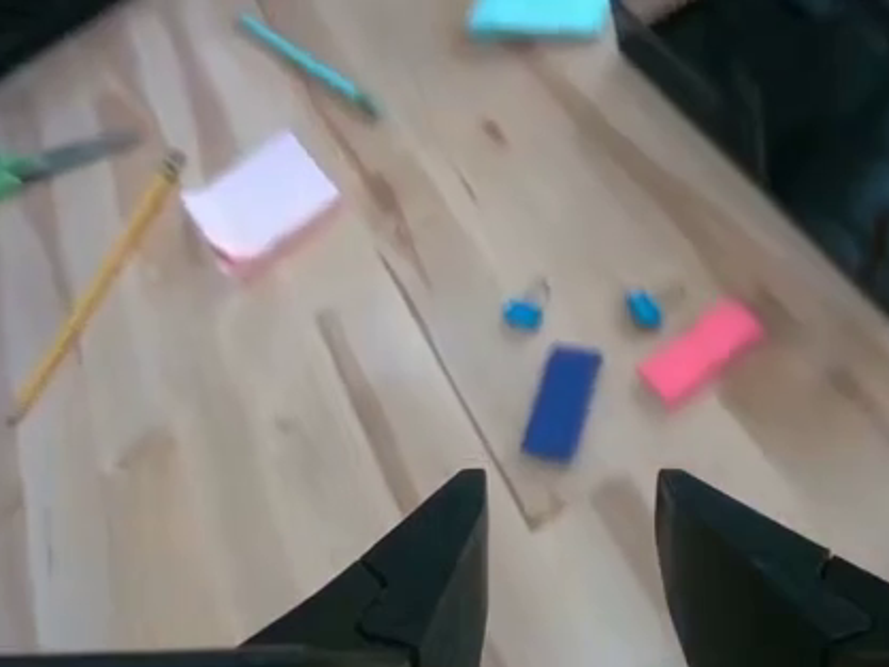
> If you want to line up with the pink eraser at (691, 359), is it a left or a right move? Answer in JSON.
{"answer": "right"}
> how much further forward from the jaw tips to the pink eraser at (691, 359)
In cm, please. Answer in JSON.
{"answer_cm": 15.8}
